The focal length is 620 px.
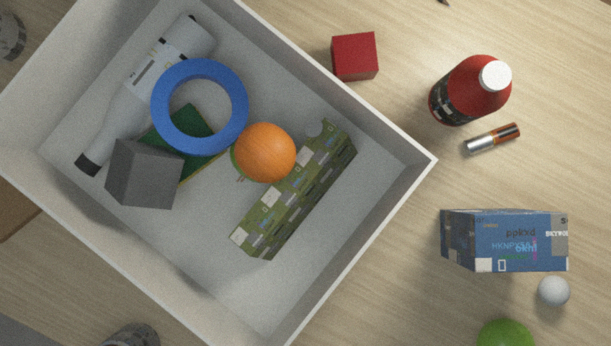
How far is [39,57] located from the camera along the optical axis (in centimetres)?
65.4

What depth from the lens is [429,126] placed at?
2.680 ft

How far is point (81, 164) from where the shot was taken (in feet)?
2.512

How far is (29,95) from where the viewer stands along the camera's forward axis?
0.693 meters

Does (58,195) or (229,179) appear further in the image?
(229,179)

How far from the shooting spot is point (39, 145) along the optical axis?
2.659 feet

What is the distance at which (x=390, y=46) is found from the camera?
2.689 feet

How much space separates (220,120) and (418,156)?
276 millimetres

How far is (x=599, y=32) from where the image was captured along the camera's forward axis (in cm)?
82.0

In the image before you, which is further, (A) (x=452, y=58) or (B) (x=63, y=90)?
(A) (x=452, y=58)

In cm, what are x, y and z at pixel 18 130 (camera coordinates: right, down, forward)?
(-33.8, -5.0, 72.7)

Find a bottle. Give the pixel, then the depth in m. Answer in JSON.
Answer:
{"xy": [139, 89], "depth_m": 0.753}

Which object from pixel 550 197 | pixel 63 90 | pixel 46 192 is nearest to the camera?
pixel 46 192

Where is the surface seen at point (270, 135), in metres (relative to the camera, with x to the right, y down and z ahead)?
(-0.038, -0.041, 0.675)

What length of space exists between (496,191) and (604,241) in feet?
0.516

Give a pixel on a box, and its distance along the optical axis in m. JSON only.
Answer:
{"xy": [295, 193], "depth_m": 0.715}

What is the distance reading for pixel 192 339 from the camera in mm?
809

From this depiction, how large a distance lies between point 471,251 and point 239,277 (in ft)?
1.009

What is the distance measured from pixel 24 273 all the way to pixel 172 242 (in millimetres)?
200

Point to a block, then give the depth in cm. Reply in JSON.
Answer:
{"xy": [354, 57], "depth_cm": 75.7}
